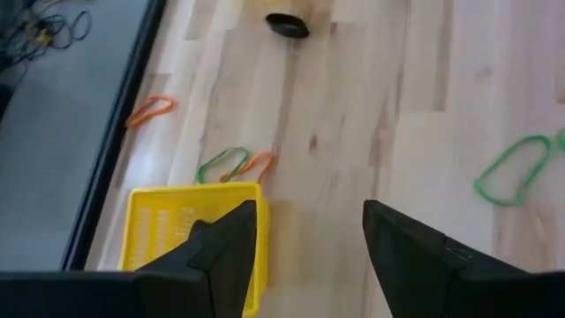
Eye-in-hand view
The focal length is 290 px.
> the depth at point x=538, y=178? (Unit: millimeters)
244 mm
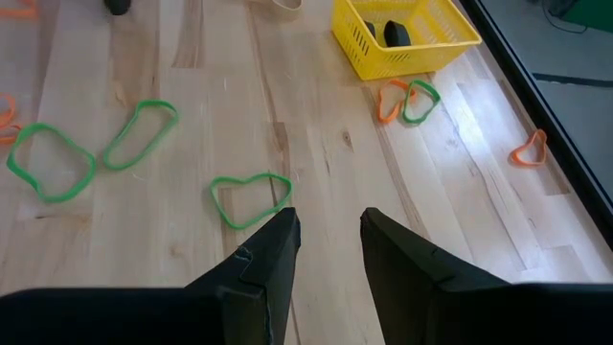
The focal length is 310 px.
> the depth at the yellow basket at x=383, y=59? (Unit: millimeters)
320 mm
